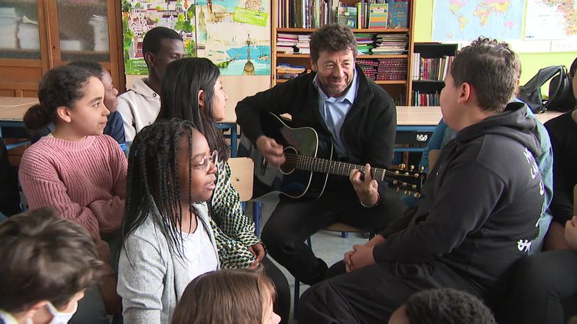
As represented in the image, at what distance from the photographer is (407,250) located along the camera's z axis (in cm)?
137

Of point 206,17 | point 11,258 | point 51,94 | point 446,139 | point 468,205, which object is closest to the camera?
point 11,258

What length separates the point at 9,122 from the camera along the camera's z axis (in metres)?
3.13

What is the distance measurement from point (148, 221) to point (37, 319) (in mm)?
420

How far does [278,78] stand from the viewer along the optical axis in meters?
4.82

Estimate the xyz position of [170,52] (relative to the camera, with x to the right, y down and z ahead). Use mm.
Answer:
(-647, -603, 2645)

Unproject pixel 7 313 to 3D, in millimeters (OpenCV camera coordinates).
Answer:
(-484, 262, 828)

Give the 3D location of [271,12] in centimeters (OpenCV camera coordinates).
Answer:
(-17, -143, 461)

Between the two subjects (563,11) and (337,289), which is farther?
(563,11)

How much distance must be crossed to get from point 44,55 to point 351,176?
4.04 m

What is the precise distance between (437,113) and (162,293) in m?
2.75

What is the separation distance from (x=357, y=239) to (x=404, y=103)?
7.33 feet

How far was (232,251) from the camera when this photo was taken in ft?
5.15

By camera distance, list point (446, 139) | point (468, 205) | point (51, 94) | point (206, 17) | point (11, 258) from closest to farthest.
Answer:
point (11, 258), point (468, 205), point (51, 94), point (446, 139), point (206, 17)

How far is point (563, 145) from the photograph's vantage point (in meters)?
1.75

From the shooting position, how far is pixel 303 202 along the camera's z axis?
6.95ft

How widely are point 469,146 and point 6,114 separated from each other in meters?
3.04

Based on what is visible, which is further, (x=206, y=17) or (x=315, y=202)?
(x=206, y=17)

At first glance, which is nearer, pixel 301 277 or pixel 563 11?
pixel 301 277

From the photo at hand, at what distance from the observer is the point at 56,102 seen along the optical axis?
5.14 ft

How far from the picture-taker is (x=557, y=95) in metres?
3.56

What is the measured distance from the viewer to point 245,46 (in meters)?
4.67

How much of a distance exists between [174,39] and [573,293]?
7.34 feet
